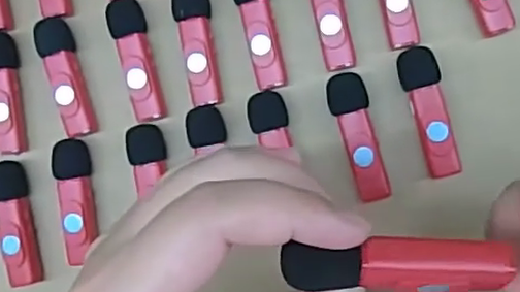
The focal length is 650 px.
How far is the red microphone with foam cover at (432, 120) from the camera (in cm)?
32.5
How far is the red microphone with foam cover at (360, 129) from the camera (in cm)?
32.9
